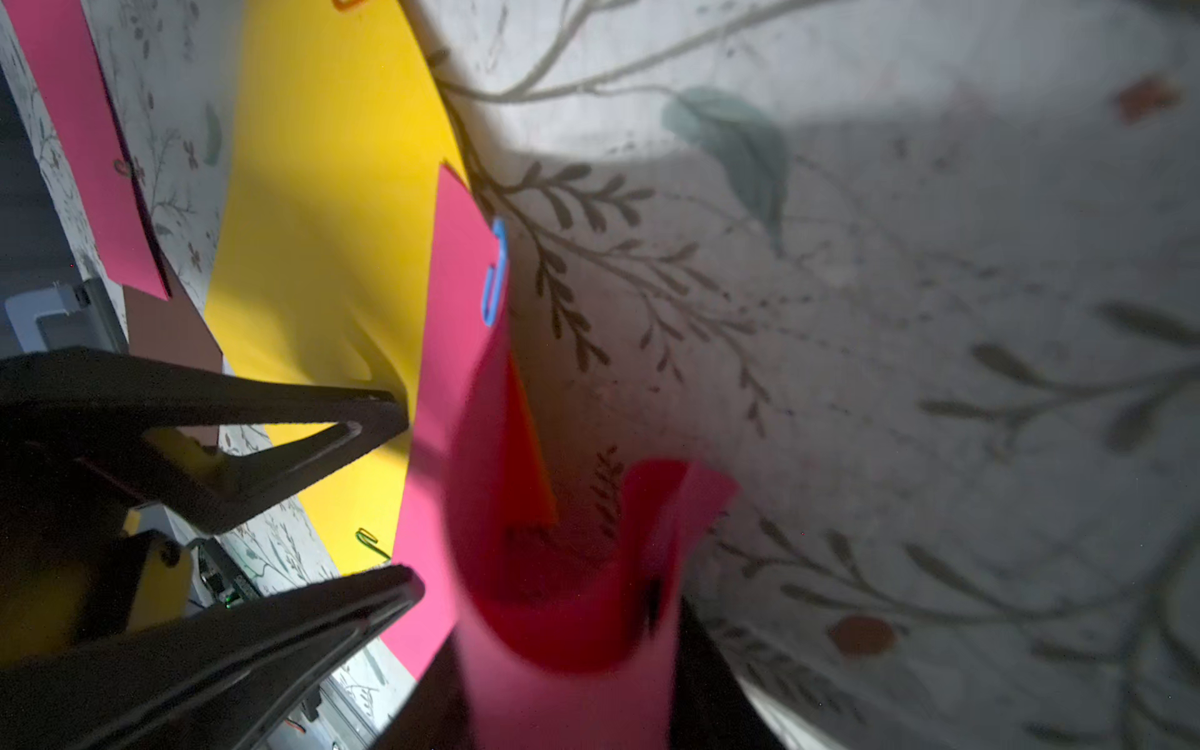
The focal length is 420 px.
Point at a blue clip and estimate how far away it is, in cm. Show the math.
Position in the image: (494, 282)
Edge pixels: (487, 325), (503, 223)
Span in the image = √((503 - 487)² + (325 - 223)²) = 103 px
True span ≈ 2.2 cm
Depth = focal length × true span / span in the image = 420 × 2.2 / 103 = 9.0 cm
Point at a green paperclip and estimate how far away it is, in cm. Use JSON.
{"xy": [369, 540], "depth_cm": 17.9}
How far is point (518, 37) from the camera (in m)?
0.08
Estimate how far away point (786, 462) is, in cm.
7.1
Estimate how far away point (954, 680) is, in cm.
6.5
